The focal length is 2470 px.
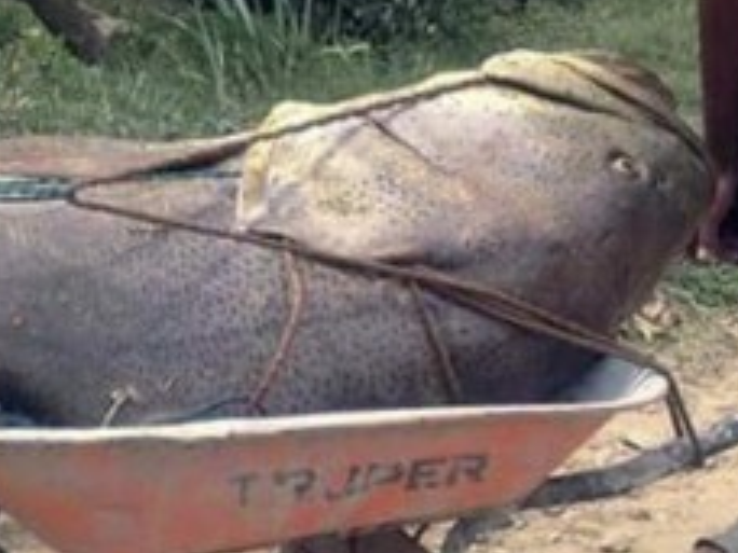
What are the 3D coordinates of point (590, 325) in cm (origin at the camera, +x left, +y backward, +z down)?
(-30, -336, 6)

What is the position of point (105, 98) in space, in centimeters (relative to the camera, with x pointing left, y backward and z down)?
(66, -621, -45)

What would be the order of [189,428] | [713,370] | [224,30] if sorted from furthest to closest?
[224,30], [713,370], [189,428]

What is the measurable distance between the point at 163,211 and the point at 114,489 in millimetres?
463

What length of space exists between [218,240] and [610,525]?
61.1 inches

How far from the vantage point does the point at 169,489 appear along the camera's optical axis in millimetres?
2918

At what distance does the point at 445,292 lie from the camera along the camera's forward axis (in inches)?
126

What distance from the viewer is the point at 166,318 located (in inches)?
123

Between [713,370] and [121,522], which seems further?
[713,370]

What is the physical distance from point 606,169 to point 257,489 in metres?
0.72

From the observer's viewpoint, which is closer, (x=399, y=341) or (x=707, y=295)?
(x=399, y=341)

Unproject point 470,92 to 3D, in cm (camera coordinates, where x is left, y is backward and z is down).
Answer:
(-14, -340, -25)

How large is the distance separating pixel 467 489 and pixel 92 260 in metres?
0.55

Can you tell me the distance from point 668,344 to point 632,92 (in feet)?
6.45

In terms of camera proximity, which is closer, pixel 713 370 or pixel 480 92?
pixel 480 92

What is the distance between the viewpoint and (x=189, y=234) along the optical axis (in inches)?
126

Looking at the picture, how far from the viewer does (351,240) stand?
3210mm

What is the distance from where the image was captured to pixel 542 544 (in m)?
4.42

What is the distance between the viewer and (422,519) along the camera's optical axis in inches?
123

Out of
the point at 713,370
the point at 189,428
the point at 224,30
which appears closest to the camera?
the point at 189,428

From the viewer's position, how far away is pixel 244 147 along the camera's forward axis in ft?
11.0

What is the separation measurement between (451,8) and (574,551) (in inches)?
124

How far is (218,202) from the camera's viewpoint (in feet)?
10.7
